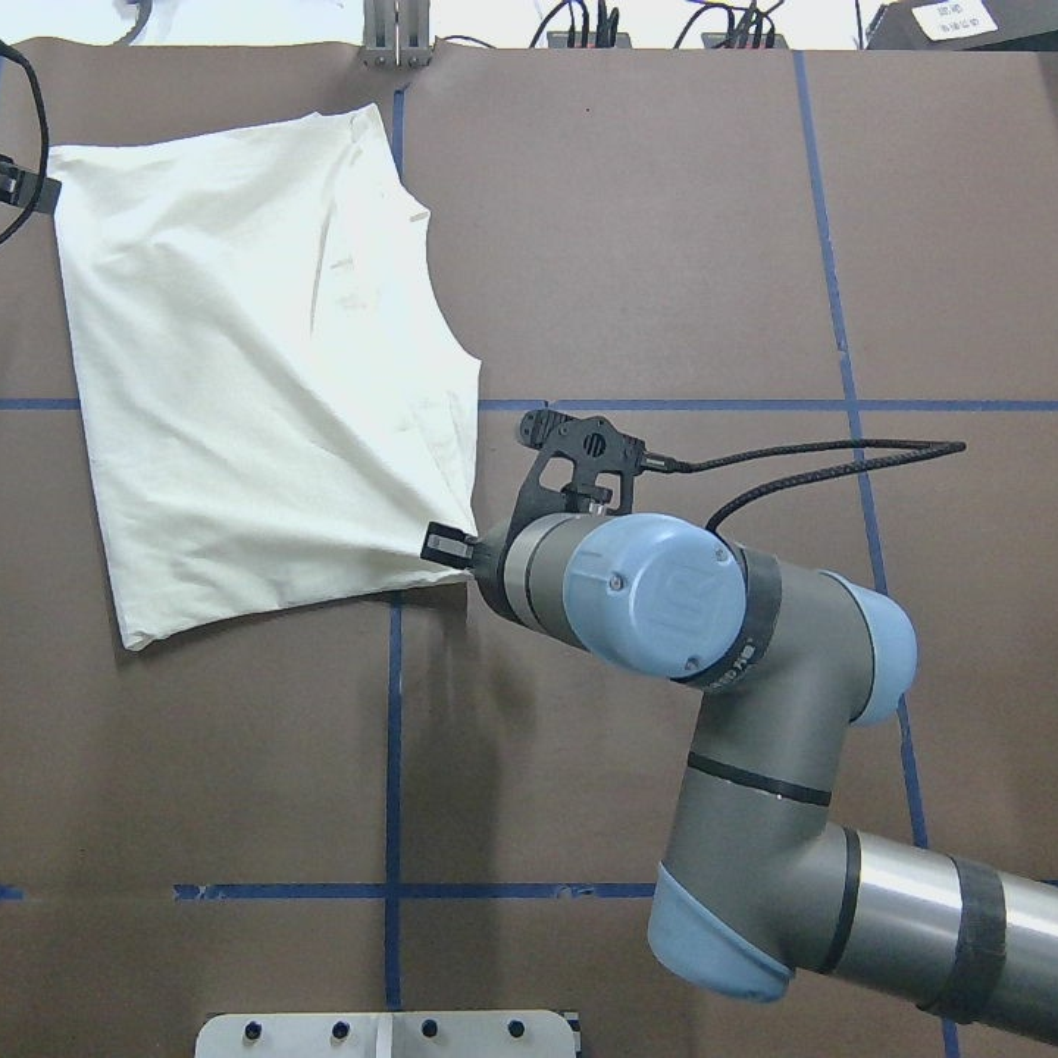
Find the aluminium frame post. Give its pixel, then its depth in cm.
(394, 33), 99.0 cm
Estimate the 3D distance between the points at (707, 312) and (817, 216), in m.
0.16
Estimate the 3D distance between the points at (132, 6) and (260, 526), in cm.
74.5
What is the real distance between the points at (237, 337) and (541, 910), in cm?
53.3
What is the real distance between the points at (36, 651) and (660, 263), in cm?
64.3
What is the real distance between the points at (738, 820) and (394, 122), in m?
0.75
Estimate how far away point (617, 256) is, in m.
0.96
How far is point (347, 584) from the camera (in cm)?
82.5
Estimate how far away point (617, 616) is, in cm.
48.0
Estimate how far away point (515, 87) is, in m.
1.02
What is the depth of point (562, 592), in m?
0.53
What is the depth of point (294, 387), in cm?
87.7
